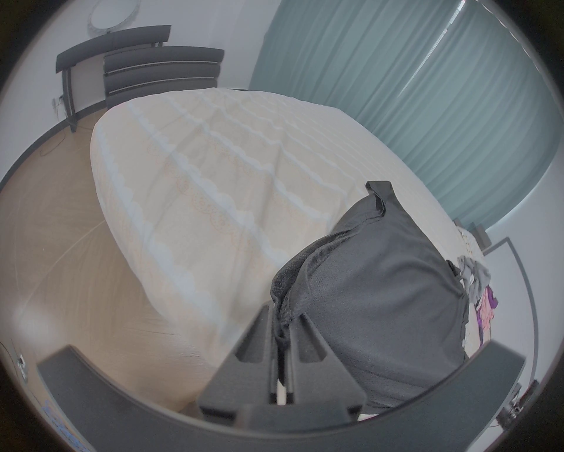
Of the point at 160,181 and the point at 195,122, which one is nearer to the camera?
the point at 160,181

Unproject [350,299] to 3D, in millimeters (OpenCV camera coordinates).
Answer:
(72, 77, 142)

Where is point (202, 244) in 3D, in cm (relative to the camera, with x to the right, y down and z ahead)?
(-6.7, 1.6, 12.0)

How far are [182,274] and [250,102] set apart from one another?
0.43 m

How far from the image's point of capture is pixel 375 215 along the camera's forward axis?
0.24 meters

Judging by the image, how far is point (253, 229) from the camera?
14.5 cm

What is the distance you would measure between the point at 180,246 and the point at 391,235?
0.30 metres

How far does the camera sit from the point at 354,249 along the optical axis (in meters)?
0.18

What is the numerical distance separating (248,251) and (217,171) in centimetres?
10.4

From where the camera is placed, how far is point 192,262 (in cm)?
11.0

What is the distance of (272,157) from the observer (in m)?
0.22

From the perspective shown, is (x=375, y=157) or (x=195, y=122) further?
(x=375, y=157)

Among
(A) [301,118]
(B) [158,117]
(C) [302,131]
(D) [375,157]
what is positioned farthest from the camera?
(D) [375,157]

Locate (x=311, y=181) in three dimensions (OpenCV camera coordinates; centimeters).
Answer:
(4.5, -6.8, 22.5)

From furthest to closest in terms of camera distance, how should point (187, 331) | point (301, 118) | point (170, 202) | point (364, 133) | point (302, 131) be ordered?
1. point (364, 133)
2. point (301, 118)
3. point (302, 131)
4. point (170, 202)
5. point (187, 331)

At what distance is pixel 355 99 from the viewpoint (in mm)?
1095

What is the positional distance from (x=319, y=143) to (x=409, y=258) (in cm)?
31.3

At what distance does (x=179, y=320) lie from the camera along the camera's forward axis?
96 millimetres

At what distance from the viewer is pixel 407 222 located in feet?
0.95

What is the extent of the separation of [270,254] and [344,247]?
0.10 meters

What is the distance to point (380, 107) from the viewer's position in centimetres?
101.2

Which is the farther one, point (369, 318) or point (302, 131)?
point (302, 131)
